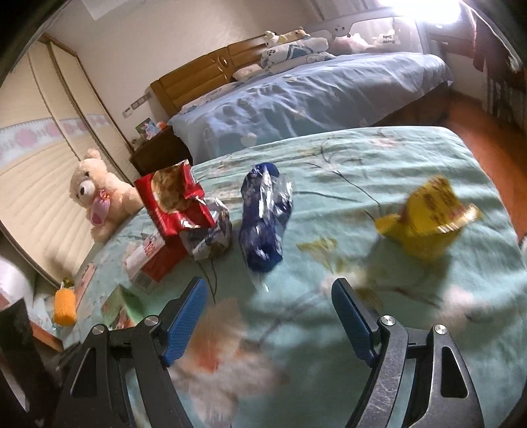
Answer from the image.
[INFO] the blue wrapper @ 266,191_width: 37 mm
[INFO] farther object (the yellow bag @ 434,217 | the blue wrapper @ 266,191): The blue wrapper
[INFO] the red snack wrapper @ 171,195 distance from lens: 169 mm
